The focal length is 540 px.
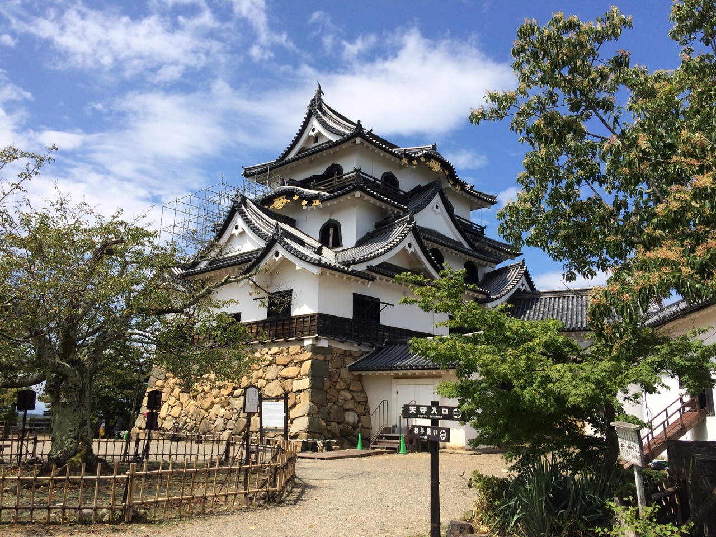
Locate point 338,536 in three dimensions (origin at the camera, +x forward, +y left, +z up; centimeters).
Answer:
(799, 30, -399)

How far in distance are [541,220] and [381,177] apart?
16888 millimetres

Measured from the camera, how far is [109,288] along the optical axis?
11.1 metres

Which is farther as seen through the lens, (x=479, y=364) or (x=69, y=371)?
(x=69, y=371)

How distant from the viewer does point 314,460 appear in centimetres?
1648

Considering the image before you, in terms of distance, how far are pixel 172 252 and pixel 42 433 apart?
2061 cm

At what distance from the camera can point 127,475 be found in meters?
8.38

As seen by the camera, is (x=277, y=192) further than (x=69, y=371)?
Yes

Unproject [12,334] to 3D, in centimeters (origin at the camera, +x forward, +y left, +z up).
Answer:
(1141, 734, -139)

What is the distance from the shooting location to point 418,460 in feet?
53.2

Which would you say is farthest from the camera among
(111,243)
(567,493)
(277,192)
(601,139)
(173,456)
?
(277,192)

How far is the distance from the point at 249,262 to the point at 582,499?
56.9ft

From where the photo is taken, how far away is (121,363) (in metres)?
15.5

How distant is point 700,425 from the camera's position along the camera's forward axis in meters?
14.7

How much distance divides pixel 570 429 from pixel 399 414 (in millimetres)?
11991

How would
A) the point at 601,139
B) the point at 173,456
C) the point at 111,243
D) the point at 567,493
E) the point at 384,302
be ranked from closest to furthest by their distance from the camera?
the point at 567,493, the point at 601,139, the point at 111,243, the point at 173,456, the point at 384,302

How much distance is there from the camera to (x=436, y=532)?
7465mm

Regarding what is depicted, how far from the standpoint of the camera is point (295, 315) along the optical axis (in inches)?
818

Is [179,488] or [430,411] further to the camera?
[179,488]

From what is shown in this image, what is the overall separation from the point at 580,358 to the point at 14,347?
37.3 feet

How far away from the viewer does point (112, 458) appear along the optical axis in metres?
16.4

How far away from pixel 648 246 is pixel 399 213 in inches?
656

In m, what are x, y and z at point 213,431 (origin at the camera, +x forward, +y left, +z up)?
(21.42, 5.76, -6.50)
